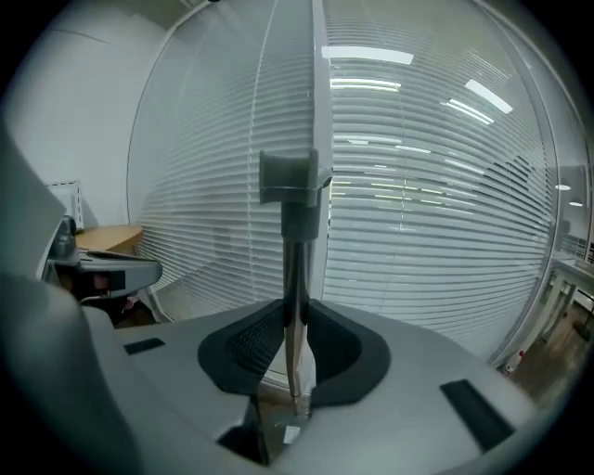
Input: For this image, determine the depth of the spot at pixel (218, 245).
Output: 36 centimeters.
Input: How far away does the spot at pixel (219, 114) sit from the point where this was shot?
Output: 28 centimeters.
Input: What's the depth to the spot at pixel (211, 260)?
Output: 38 centimeters.
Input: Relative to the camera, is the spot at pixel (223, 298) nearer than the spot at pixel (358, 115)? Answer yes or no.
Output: No.
